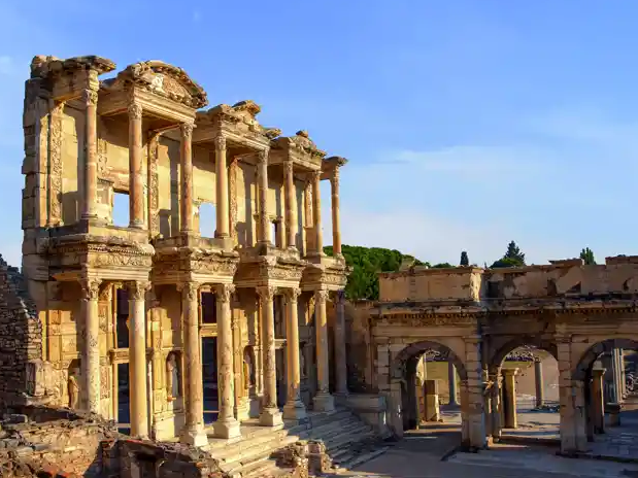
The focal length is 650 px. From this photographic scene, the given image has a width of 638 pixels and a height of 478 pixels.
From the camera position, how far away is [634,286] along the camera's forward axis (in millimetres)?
22661

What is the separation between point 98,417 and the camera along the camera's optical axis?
50.6ft

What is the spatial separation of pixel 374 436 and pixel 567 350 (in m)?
8.22

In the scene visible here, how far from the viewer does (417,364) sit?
29690 millimetres

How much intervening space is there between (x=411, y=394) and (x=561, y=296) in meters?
8.64

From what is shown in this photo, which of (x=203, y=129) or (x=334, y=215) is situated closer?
(x=203, y=129)

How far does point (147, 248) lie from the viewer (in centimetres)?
1894

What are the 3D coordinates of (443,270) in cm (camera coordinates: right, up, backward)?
(490, -124, -2565)

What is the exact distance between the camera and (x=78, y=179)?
19.4m

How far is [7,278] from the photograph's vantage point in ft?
57.7

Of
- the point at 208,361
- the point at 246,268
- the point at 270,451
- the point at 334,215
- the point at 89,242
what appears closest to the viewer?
the point at 89,242

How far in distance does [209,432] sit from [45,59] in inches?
495

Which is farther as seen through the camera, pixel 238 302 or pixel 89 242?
pixel 238 302

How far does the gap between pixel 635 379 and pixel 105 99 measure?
132ft

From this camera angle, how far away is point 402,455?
77.5ft

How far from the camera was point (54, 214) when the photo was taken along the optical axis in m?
18.5

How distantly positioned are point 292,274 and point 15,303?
10.9 m

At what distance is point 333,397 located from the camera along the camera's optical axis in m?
27.4

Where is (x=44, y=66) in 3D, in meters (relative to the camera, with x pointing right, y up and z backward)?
(-7.88, 4.96, -18.52)

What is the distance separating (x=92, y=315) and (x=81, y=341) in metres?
0.76

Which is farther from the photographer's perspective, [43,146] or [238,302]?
[238,302]

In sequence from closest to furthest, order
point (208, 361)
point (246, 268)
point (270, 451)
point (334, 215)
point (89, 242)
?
point (89, 242)
point (270, 451)
point (246, 268)
point (334, 215)
point (208, 361)

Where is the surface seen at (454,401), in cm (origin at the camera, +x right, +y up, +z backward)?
(779, -939, -3753)
